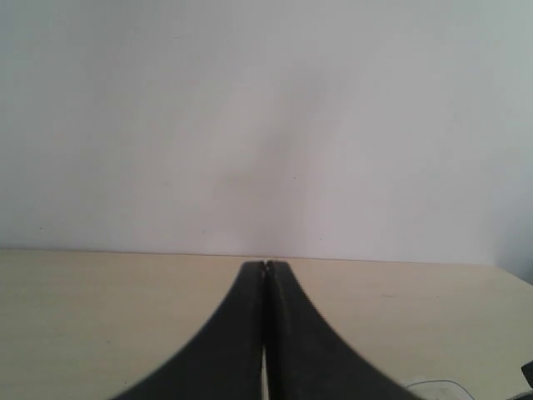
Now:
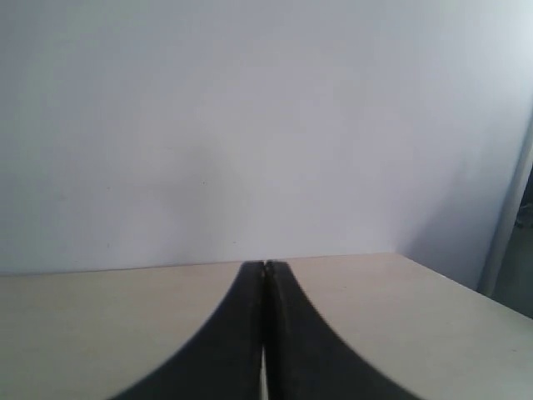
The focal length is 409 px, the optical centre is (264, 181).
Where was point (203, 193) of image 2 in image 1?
[292, 188]
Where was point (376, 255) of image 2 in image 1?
[471, 266]
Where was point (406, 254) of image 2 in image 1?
[507, 268]
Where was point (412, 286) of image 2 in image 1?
[514, 304]
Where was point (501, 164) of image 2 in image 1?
out of view
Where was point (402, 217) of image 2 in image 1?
[505, 228]
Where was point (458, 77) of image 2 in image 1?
out of view
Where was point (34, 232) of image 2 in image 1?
[139, 214]
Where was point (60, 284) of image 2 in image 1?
[158, 264]
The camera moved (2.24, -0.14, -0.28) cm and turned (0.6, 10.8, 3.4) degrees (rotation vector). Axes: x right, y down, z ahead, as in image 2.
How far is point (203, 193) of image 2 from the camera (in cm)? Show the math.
Same point in image 1: (292, 188)
Lens distortion: small
With the camera's turn undone = (292, 188) rotated by (-0.6, -10.8, -3.4) degrees = (215, 193)
Disparity in x = 215 - 203 = 12 px
Pixels from centre = 215 - 264 = -49 px
Depth = (focal length * move right - pixels from centre * move ahead) / disparity = (409 * 2.24 - (-49) * (-0.28)) / 12 = (916.16 - 13.72) / 12 = 902.44 / 12 = 75.2 cm
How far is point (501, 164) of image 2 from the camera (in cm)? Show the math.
Same point in image 1: out of view, so can't triangulate
Estimated depth ~ 133.1 cm
